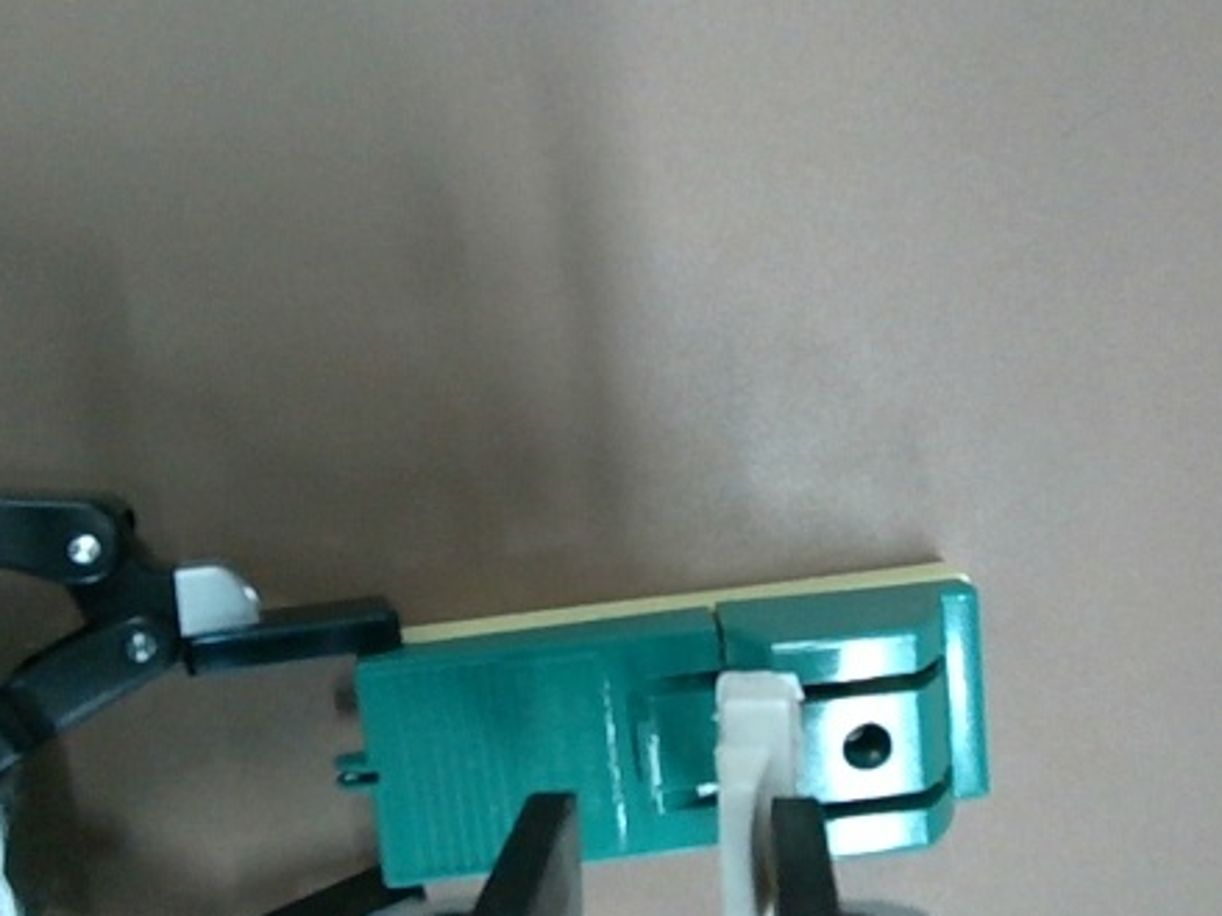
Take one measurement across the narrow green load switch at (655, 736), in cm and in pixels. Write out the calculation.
True span ≈ 12.4 cm
Edge pixels: (339, 771), (981, 700)
Apparent span = √((981 - 339)² + (771 - 700)²) = 646 px
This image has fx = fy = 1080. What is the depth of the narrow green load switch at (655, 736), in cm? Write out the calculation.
Depth = focal length · true span / apparent span = 1080 · 12.4 / 646 = 20.7 cm
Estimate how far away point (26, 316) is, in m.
0.21
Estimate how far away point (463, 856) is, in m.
0.20
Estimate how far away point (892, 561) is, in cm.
23.7
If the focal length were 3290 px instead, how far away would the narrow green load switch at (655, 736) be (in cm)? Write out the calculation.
Depth = focal length · true span / apparent span = 3290 · 12.4 / 646 = 63.2 cm
